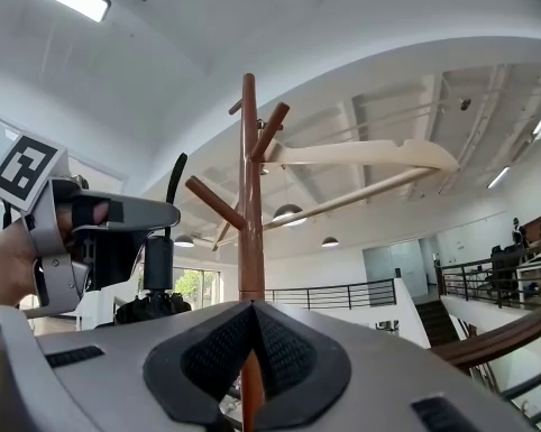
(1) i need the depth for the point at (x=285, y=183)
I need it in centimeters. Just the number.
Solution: 413.8
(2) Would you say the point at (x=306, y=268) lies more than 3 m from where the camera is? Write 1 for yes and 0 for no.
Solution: 1
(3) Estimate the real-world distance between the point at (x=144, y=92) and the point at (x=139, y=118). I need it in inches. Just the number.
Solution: 15.6
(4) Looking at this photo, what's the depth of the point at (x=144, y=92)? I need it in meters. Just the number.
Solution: 1.773
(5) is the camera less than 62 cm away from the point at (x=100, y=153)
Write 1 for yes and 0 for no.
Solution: 0
